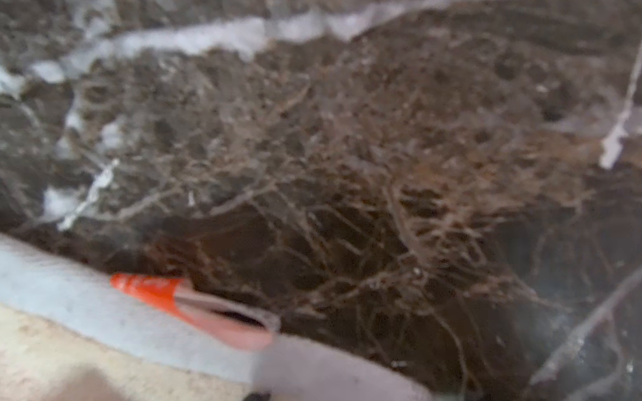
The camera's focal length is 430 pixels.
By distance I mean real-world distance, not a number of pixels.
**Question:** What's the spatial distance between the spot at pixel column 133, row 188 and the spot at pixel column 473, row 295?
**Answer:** 0.073 meters

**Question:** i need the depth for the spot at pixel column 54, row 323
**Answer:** 0.100 meters

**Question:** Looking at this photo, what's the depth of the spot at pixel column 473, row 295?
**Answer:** 0.088 meters

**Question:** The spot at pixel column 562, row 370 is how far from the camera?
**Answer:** 0.090 meters

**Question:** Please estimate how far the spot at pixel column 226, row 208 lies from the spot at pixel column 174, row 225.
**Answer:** 0.012 meters

